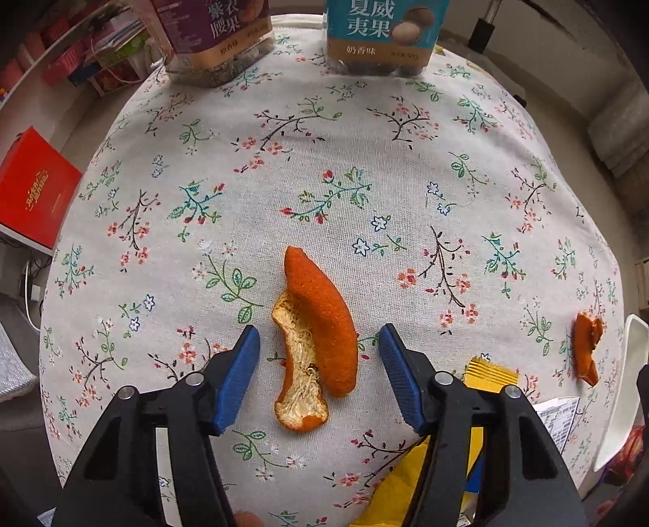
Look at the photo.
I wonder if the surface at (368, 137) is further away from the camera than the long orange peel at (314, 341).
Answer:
Yes.
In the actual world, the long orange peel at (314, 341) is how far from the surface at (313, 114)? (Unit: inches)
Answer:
5.8 inches.
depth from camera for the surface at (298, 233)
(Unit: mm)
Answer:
132 millimetres.
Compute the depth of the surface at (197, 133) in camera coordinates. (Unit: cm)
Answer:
15.1 centimetres.
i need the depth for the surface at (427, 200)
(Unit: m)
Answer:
0.138 metres.
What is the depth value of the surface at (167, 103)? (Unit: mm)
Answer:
162 millimetres.
